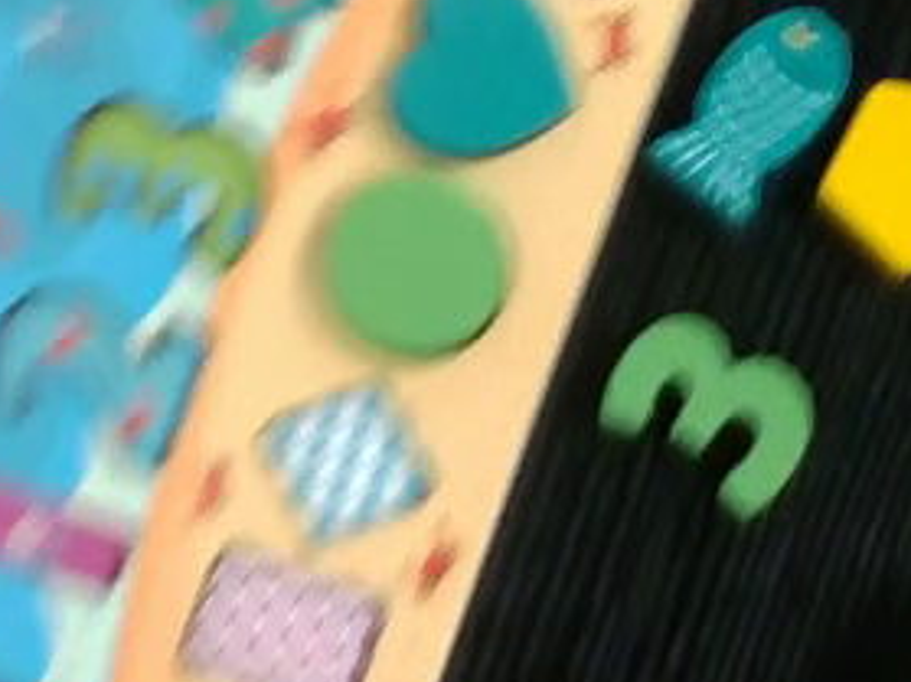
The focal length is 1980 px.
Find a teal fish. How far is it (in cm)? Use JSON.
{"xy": [775, 89], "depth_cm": 36.8}
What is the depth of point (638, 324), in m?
0.367
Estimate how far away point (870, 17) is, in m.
0.376
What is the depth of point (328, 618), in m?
0.358
